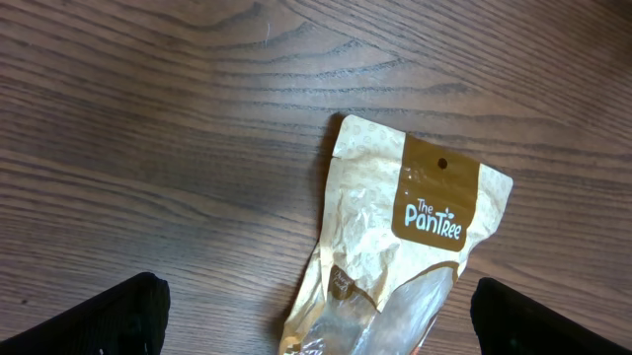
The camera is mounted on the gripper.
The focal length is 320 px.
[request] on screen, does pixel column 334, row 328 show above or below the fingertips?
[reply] In the photo, pixel column 334, row 328 is below the fingertips.
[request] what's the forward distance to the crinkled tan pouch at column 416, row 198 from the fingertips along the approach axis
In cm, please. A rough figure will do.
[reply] 11 centimetres ahead.
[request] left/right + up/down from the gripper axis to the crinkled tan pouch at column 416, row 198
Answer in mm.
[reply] It's 63 millimetres to the right and 29 millimetres down in the gripper's frame.
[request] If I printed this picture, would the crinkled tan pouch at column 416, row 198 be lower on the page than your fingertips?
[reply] No.
